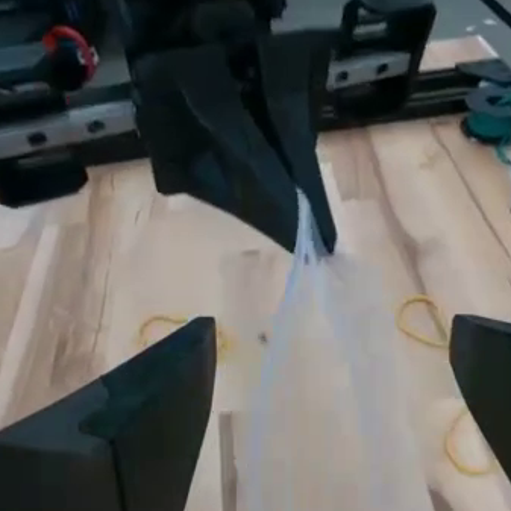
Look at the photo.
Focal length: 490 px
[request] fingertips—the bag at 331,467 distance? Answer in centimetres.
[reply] Approximately 25.0 centimetres.
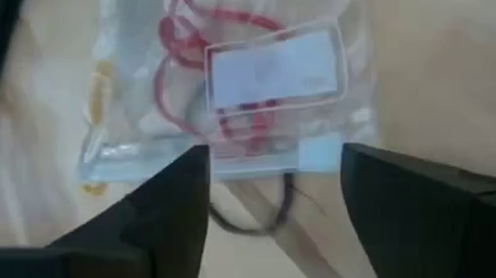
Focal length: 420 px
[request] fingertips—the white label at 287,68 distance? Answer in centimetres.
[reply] Approximately 4.3 centimetres.
